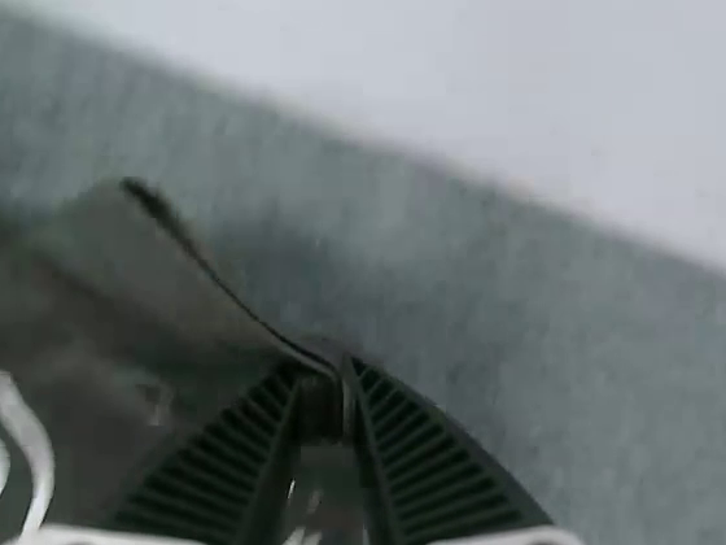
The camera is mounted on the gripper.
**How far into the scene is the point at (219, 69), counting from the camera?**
29.8 centimeters or so.

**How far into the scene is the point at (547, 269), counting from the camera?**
32.5 centimeters or so.

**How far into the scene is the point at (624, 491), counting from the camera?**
29.8 centimeters or so.

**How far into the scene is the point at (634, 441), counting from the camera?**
30.7 centimeters or so.

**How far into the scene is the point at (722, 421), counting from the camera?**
32.6 centimeters or so.

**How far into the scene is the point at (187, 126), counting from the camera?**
28.9 centimeters or so.

